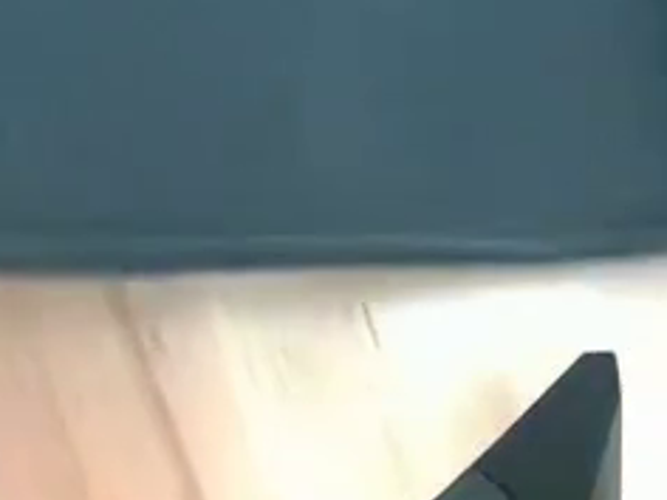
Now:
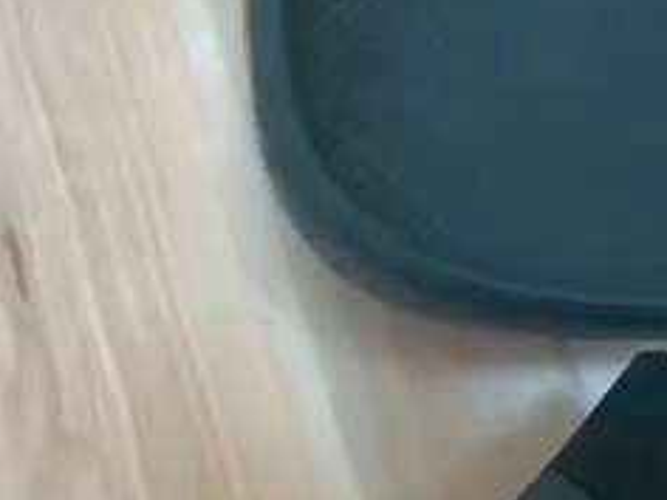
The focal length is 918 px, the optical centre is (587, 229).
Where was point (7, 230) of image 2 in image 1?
out of view
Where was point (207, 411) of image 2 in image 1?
out of view
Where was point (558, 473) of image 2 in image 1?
on the gripper
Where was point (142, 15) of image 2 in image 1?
out of view
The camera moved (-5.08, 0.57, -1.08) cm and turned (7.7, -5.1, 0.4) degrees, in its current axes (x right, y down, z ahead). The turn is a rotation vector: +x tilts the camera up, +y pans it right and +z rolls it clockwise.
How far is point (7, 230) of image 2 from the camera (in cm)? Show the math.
In image 1: out of view, so can't triangulate
Depth ~ 12.2 cm
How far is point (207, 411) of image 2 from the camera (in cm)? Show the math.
In image 1: out of view, so can't triangulate
Depth ~ 12.2 cm
